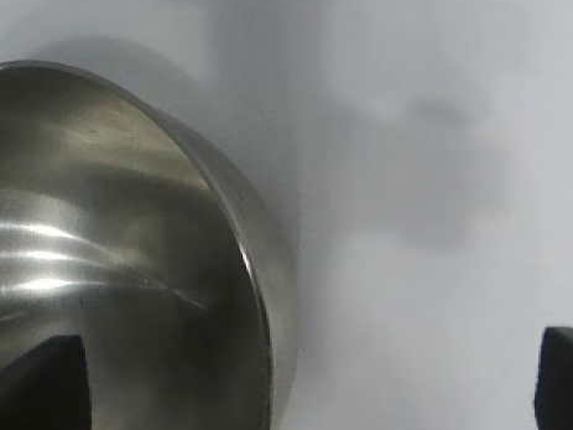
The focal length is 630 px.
Question: Which is at a greater distance from the camera, the point at (x=548, y=258) or the point at (x=113, y=164)?
Answer: point at (x=113, y=164)

Question: More than 0.13 meters between the camera and the point at (x=353, y=340)?
Answer: Yes

Question: Range to the point at (x=322, y=4) (metres)? Just the number.
Answer: 0.276

Question: what is distance of the point at (x=240, y=65) to the camera
Give it in metres. Just the number.
Answer: 0.291

Question: Depth estimate for the point at (x=93, y=48), please. Give it in metres. Just the number.
Answer: 0.320

Question: I'd like to know the distance between the point at (x=322, y=4) and the point at (x=353, y=340). Give it in metres. Just the number.
Answer: 0.146

Question: At what distance from the camera does the point at (x=504, y=188) appear (metres)? Just the number.
Answer: 0.250

Question: The point at (x=93, y=48) is how far from the point at (x=548, y=258) (metres)? Just the number.
Answer: 0.234

